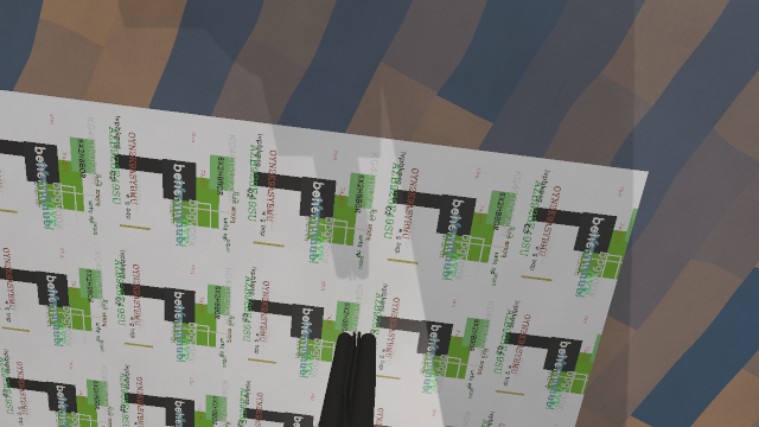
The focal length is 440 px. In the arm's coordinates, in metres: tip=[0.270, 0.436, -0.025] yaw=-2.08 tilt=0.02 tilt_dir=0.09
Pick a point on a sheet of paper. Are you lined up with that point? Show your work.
Sheet of paper: pixel (286, 260)
Spot straight below the gripper: (363, 315)
Error right in the image ≈ -0.032 m
Error up in the image ≈ 0.024 m
Image right, in the arm's axes = (cos(yaw), sin(yaw)) = (cos(-2.08), sin(-2.08)) = (-0.487, -0.873)
Image up, in the arm's axes = (-sin(yaw), cos(yaw)) = (0.873, -0.487)
Move = error right · image right + error up · image up = -0.032 · (-0.487, -0.873) + 0.024 · (0.873, -0.487) = (0.037, 0.016) m
Goal = tip + move = (0.270, 0.436) + (0.037, 0.016) = (0.307, 0.452) m
Length of the move = √(0.037² + 0.016²) = 0.040 m
Lined up (within 0.02 m)? 0.040 ≥ 0.02, so no
